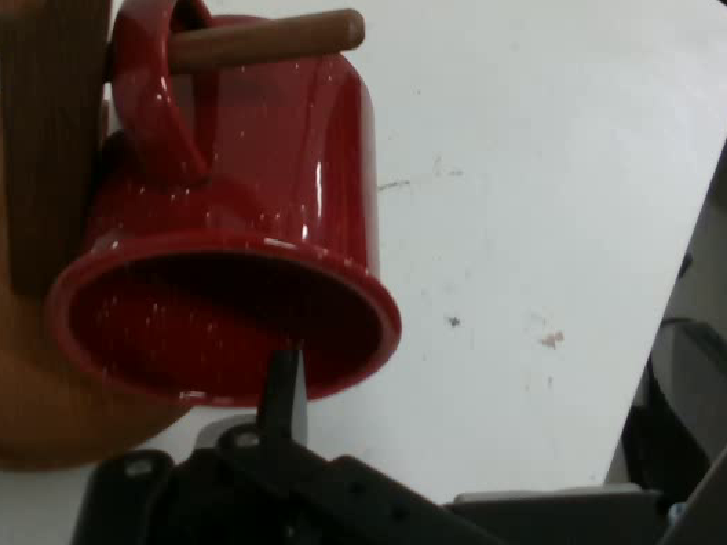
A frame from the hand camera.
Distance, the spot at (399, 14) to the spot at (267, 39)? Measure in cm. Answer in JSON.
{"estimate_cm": 26}
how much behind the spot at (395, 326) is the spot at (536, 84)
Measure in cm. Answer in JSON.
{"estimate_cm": 21}
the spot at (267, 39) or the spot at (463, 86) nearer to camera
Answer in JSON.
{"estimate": "spot at (267, 39)"}
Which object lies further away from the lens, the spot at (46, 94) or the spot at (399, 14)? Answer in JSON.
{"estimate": "spot at (399, 14)"}
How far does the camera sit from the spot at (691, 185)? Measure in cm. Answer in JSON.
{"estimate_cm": 45}
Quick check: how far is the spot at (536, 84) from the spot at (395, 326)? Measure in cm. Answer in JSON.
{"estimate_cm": 26}
